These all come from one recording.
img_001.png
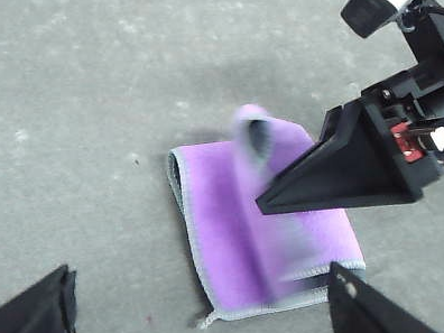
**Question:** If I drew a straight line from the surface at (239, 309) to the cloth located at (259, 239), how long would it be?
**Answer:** 52 millimetres.

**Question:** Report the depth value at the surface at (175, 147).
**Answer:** 381 millimetres.

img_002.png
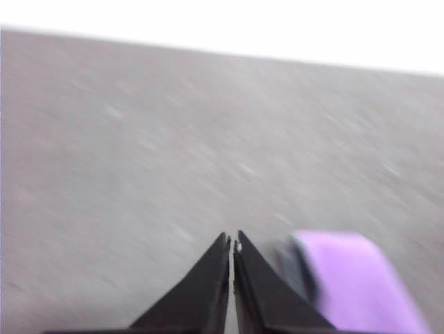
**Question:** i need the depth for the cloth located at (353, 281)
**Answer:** 329 millimetres.

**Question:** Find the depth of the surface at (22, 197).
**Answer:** 329 millimetres.

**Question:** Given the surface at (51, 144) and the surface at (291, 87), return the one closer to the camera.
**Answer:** The surface at (51, 144).

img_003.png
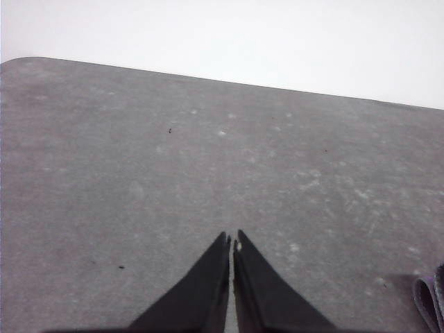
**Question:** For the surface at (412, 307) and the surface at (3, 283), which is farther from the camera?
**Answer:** The surface at (412, 307).

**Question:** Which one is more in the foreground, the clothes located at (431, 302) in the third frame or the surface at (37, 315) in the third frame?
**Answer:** The surface at (37, 315) in the third frame.

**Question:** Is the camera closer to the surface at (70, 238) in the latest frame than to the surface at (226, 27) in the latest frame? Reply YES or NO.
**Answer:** YES.

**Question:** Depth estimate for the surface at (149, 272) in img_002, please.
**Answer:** 300 millimetres.

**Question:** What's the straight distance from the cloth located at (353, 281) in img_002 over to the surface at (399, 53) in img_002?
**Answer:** 716 millimetres.

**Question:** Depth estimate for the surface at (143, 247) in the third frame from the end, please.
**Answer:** 329 millimetres.

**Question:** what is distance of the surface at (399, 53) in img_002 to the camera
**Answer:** 823 millimetres.

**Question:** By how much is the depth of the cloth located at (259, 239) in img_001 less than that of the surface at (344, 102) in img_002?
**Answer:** 324 millimetres.

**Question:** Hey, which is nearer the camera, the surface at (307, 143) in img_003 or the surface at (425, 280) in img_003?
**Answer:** The surface at (425, 280) in img_003.

